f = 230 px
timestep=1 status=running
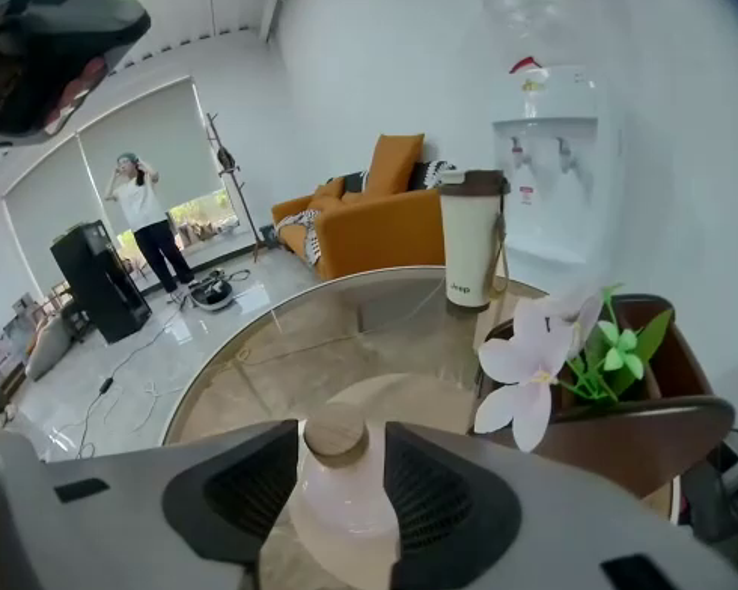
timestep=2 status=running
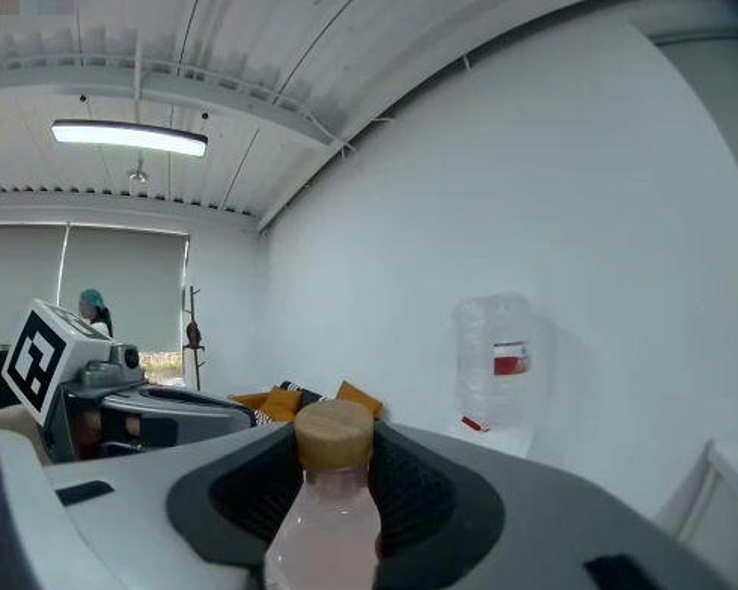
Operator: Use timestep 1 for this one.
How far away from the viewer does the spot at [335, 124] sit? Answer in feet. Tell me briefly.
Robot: Estimated at 5.5 feet.
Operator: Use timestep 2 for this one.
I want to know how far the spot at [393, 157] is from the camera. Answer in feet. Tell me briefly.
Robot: The spot at [393, 157] sits about 4.8 feet away.
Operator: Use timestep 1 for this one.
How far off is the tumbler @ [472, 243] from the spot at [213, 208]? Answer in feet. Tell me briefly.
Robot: About 11.1 feet, straight-line.
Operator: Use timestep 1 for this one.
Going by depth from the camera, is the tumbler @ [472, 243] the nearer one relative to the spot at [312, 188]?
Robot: yep
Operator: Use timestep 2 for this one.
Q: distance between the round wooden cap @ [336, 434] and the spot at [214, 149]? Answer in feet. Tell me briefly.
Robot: 8.5 feet or so.
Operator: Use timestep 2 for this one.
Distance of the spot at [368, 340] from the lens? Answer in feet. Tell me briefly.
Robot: Roughly 4.8 feet.
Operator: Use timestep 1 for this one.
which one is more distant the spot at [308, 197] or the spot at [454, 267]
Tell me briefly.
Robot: Looks like the spot at [308, 197].
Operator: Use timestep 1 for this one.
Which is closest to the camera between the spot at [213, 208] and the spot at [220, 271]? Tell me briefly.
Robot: Pretty sure it's the spot at [220, 271].
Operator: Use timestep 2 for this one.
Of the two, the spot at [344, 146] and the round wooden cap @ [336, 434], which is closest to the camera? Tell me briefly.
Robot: The round wooden cap @ [336, 434], by the look of it.
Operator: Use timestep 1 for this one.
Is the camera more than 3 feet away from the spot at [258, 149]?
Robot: yep
